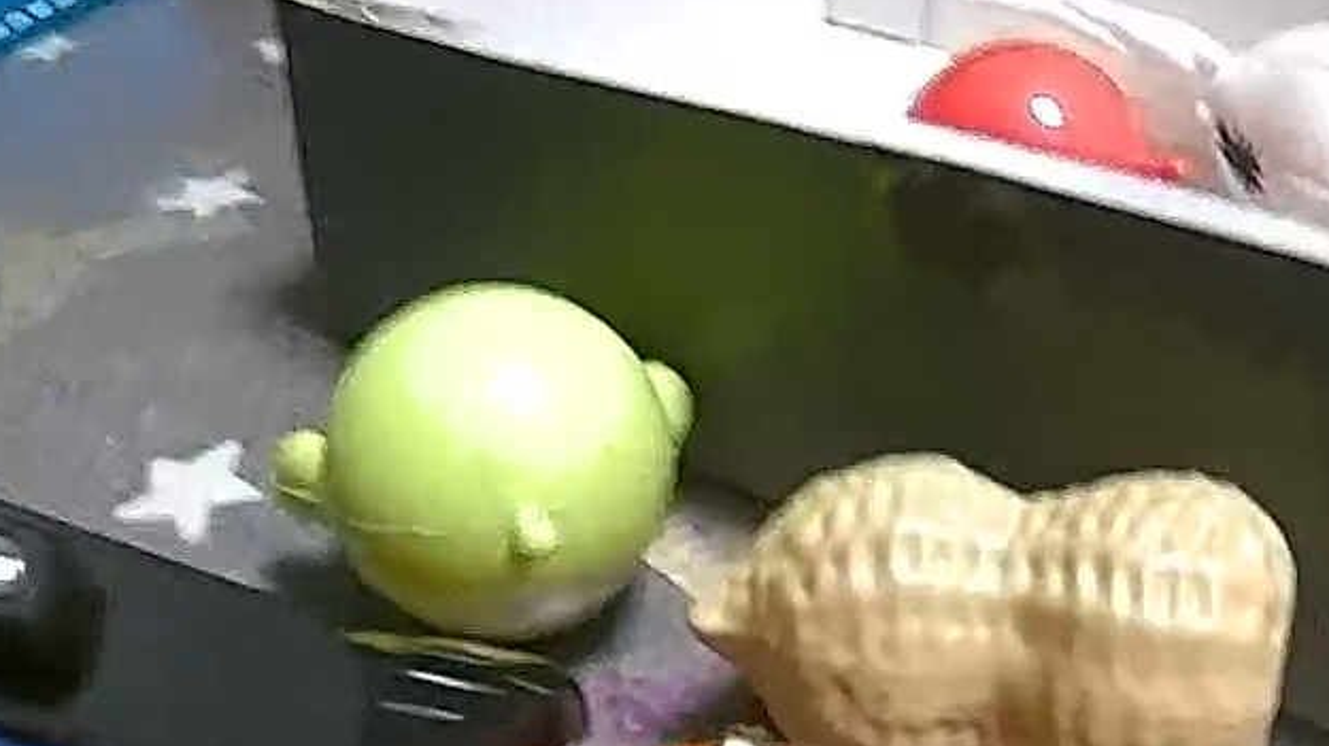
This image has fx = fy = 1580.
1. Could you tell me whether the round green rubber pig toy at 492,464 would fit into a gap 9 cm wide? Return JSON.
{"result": true}
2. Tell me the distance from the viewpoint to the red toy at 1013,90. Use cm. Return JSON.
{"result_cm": 25.8}
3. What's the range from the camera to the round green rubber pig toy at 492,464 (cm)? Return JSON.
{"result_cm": 20.3}
